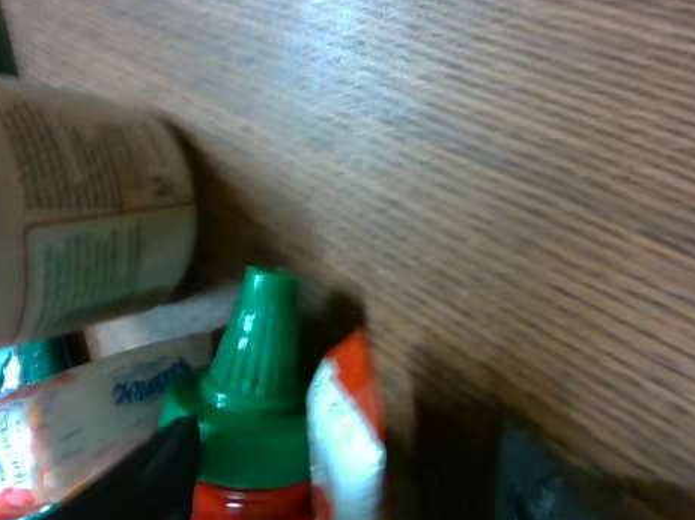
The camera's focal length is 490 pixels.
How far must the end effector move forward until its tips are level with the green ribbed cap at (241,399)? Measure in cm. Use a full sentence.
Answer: To be level with the green ribbed cap at (241,399), the gripper must still advance 0.5cm.
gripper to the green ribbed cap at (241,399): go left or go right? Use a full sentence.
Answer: The side of the gripper that the green ribbed cap at (241,399) is on is the left.
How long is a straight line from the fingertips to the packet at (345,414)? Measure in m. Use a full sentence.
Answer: The distance separating the packet at (345,414) from the fingertips is 0.015m.
